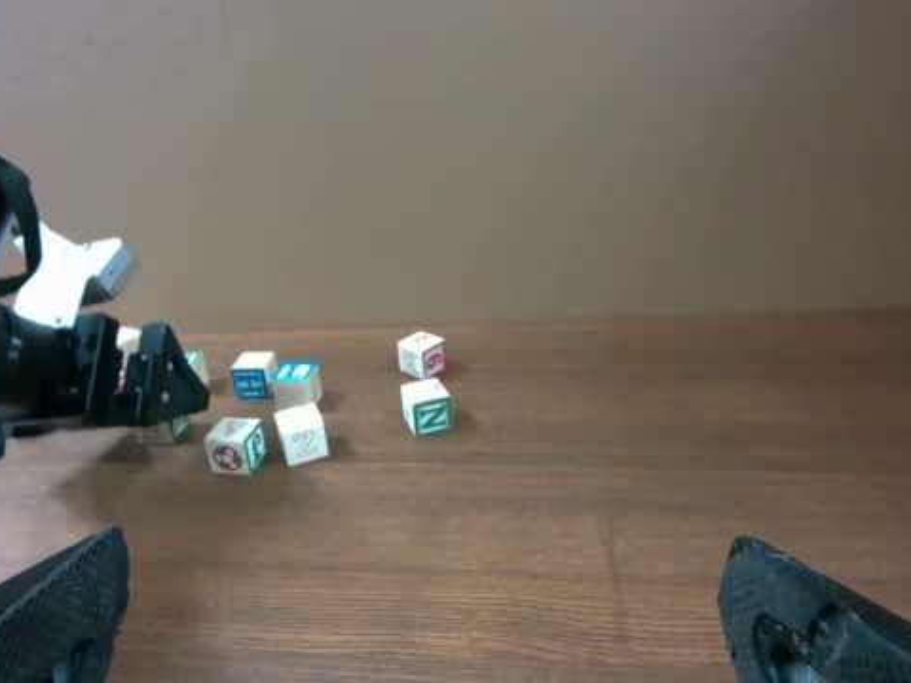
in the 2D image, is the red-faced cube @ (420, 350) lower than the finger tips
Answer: no
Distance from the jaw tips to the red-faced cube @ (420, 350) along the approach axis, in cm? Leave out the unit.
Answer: 40.0
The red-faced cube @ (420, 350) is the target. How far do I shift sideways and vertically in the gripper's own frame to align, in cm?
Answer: 0.7 left; 15.4 down
